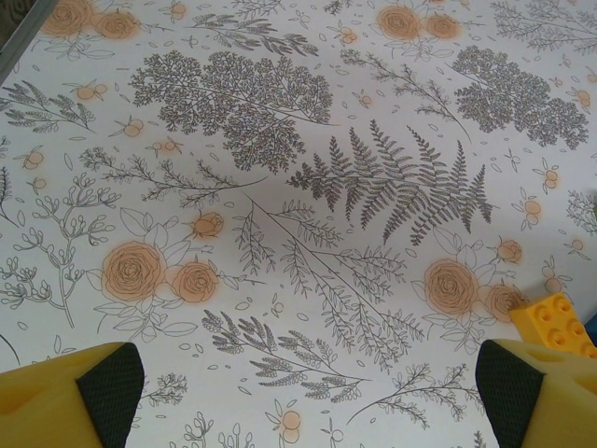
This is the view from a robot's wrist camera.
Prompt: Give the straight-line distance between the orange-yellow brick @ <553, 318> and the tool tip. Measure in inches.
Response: ~8.6 inches.

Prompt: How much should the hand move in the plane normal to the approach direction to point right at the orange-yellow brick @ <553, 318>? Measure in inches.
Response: Right by 6.4 inches / down by 3.4 inches.

